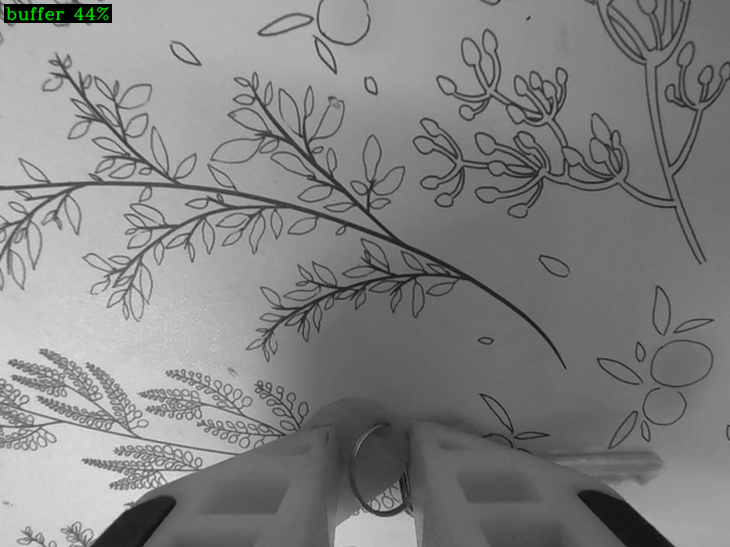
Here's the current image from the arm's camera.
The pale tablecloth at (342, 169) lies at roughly 8.1 centimetres from the camera.
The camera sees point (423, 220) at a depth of 8.4 centimetres.
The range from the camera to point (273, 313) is 8.9 centimetres.
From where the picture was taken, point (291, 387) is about 9.3 centimetres away.
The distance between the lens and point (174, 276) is 8.7 centimetres.
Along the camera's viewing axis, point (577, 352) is 9.1 centimetres out.
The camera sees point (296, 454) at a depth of 7.8 centimetres.
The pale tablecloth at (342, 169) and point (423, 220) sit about 1.7 centimetres from each other.
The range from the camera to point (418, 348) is 9.1 centimetres.
